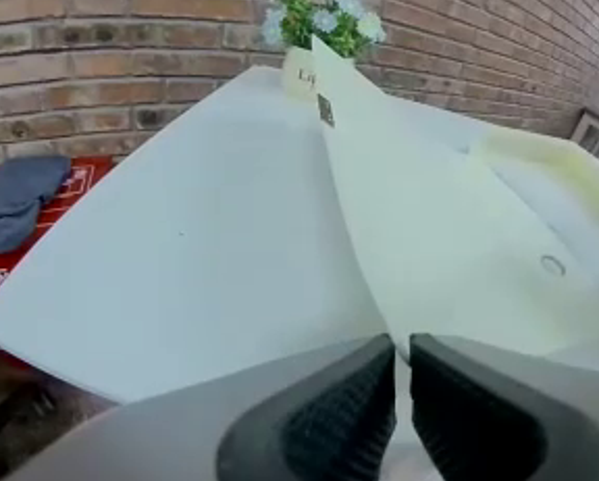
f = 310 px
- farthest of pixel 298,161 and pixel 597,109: Pixel 597,109.
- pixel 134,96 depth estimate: 61.4cm.
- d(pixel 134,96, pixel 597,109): 232.9cm.
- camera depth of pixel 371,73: 74.8cm.
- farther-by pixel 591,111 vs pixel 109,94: 60.2cm.
